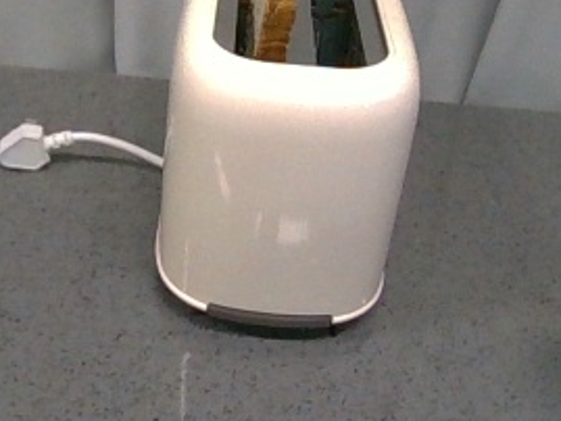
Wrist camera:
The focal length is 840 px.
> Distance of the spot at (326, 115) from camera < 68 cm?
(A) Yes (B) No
(A)
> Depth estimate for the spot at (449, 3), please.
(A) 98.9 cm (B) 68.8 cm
(B)
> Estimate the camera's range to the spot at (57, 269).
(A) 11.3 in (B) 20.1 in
(B)
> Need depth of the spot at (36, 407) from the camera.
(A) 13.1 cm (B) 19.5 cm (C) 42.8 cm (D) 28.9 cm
(C)
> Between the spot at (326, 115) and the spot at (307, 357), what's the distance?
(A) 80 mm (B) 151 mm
(B)
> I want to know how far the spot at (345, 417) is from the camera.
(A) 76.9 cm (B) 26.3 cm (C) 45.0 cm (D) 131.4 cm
(C)
